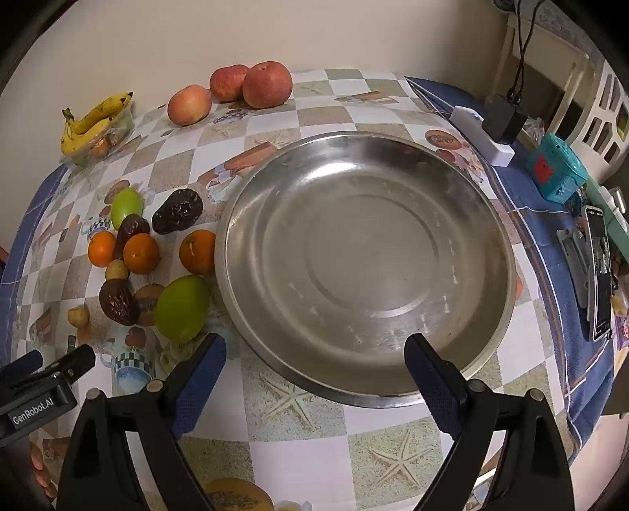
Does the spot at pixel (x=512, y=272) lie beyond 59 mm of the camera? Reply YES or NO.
YES.
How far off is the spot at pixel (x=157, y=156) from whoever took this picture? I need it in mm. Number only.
258
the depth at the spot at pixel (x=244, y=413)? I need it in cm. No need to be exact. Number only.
14
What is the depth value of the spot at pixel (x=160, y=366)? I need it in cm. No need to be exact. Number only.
15
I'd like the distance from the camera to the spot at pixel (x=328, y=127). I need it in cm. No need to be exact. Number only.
25
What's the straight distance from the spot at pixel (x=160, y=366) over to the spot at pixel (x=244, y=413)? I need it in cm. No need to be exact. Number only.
8
